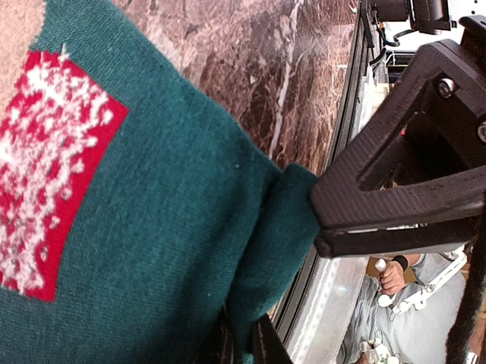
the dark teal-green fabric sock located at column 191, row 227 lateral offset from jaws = Left by 14 mm
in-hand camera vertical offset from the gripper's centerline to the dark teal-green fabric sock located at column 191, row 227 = Up by 46 mm
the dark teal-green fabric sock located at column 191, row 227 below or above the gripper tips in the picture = Above
